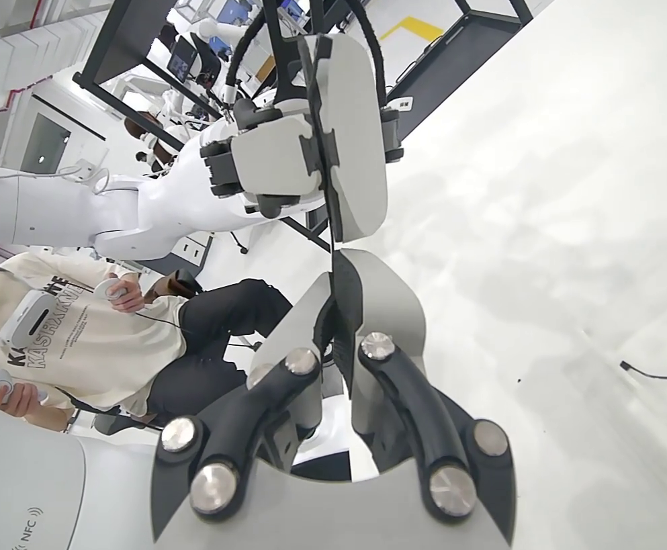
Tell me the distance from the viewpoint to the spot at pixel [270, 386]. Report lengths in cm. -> 7.7
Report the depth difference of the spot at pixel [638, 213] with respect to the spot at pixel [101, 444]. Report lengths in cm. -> -20.1
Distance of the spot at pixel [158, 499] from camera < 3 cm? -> no
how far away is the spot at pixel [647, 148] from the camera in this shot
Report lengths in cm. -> 19.8
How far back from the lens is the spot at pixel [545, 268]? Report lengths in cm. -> 22.2
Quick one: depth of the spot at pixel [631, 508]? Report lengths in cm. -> 14.3
